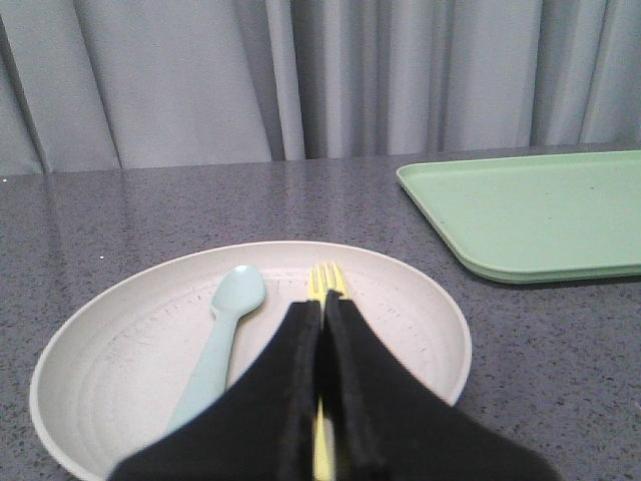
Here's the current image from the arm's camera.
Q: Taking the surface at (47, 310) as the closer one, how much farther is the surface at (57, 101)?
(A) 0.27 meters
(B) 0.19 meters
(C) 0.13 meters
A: A
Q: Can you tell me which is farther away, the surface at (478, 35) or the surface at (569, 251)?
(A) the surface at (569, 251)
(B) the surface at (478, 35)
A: B
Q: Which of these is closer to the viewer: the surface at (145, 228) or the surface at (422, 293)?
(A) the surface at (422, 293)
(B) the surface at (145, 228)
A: A
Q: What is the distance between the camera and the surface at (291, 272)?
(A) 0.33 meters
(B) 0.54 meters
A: A
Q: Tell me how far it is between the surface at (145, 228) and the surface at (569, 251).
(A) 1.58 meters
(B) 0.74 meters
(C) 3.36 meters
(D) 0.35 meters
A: D
